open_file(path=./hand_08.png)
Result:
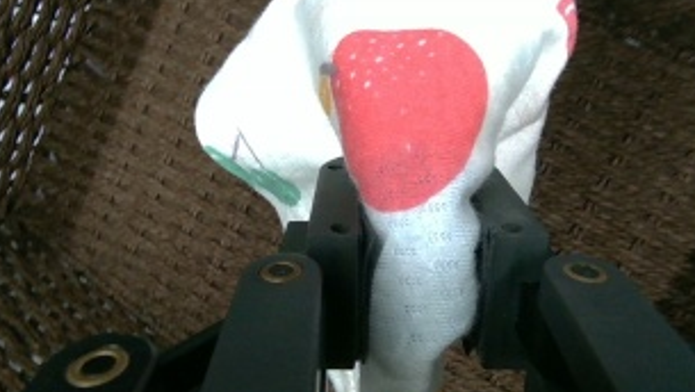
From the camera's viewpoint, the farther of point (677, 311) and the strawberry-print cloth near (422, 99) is point (677, 311).
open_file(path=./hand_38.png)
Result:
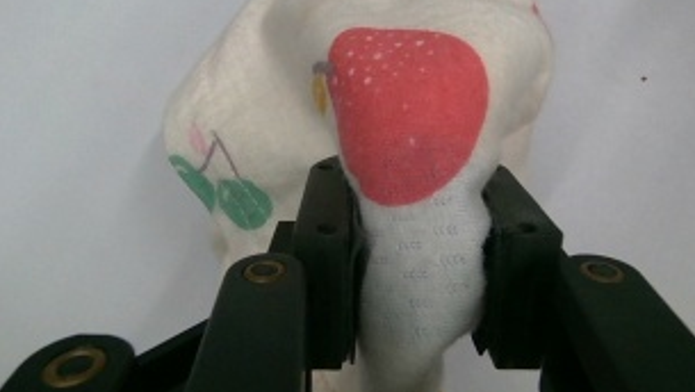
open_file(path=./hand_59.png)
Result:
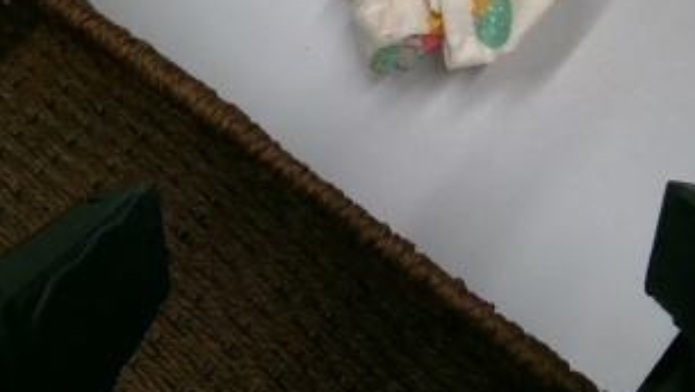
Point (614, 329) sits 0.204 meters from the camera.
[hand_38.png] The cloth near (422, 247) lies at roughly 0.079 meters from the camera.
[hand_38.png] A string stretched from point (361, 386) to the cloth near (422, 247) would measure 0.029 meters.
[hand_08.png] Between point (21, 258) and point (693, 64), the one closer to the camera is point (693, 64).
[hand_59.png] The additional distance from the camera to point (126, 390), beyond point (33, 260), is 0.152 meters.
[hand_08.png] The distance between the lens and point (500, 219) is 0.081 meters.
